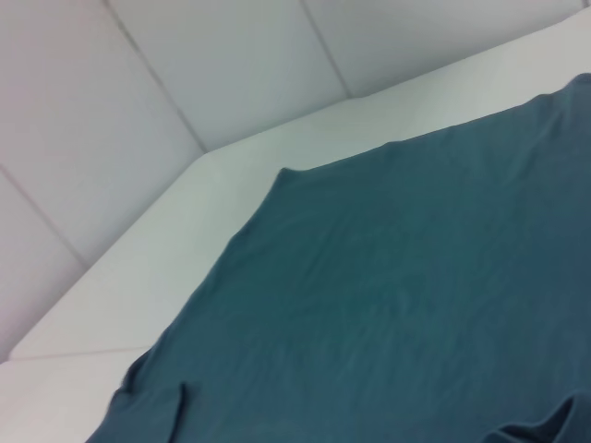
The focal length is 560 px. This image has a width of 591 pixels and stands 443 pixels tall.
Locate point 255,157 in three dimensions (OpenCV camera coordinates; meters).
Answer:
(-0.083, -0.121, 1.021)

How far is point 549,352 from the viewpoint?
351 millimetres

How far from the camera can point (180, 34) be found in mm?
1084

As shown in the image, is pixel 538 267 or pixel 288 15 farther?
pixel 288 15

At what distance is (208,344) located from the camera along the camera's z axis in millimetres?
566

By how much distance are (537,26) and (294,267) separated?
0.537m

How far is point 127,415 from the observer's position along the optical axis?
52.4cm

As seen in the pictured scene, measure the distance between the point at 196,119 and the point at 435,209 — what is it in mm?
763

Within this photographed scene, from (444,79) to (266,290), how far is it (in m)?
0.464

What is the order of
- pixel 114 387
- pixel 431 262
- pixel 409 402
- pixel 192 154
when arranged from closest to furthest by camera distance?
pixel 409 402 < pixel 431 262 < pixel 114 387 < pixel 192 154

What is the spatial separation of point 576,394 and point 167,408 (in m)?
0.336

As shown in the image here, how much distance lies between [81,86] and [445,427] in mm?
934

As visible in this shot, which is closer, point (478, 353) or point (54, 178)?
point (478, 353)

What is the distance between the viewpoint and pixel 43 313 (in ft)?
3.068

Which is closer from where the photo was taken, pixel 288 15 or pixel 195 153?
pixel 288 15

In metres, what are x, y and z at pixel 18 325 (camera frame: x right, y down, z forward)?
(-0.449, 0.162, 0.902)

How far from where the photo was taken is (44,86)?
0.984m

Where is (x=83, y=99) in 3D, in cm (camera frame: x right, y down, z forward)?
(-40.1, -23.0, 104.3)

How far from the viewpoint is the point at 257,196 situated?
0.850 metres

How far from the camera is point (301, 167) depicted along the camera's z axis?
2.811 feet

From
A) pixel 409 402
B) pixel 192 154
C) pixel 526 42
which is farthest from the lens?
pixel 192 154

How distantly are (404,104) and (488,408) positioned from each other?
595mm

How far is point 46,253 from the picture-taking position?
0.953 meters
